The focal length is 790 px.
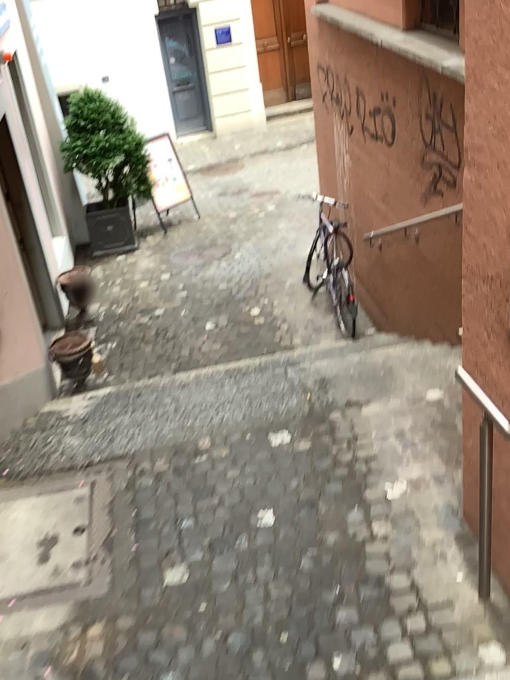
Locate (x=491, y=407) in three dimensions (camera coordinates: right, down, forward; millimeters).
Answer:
(751, 214, 2524)

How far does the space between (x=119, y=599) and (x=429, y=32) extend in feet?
11.7

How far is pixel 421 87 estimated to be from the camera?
15.2ft

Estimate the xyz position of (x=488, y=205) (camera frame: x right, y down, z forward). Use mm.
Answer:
(723, -419, 2447)

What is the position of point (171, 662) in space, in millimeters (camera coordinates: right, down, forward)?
(-301, 1154, 2870)

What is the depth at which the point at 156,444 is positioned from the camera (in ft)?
13.7

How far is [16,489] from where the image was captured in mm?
3968

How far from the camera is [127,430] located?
14.5 ft

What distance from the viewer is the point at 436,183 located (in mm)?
4835

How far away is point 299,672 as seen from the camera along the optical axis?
275 cm

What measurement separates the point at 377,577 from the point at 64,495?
63.4 inches

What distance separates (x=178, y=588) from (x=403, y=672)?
0.97 m

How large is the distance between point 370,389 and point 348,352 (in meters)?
0.57

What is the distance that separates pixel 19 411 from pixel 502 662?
3.12 m

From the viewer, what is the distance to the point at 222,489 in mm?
3781

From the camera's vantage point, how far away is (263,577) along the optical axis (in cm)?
322

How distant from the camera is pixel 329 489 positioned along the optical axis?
12.0 ft

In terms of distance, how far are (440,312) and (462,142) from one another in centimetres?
226
